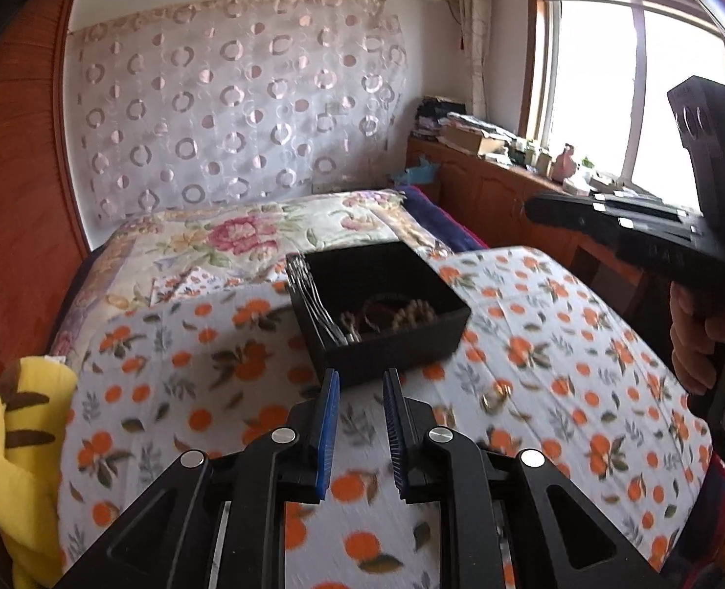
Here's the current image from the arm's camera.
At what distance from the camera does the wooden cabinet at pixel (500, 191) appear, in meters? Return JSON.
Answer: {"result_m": 1.48}
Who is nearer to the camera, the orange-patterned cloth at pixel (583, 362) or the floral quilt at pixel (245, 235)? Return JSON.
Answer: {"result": "orange-patterned cloth"}
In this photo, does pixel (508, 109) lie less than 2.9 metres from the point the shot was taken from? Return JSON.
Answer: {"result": true}
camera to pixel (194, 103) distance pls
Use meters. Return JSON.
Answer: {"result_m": 1.39}
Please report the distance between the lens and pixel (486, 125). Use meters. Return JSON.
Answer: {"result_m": 1.54}
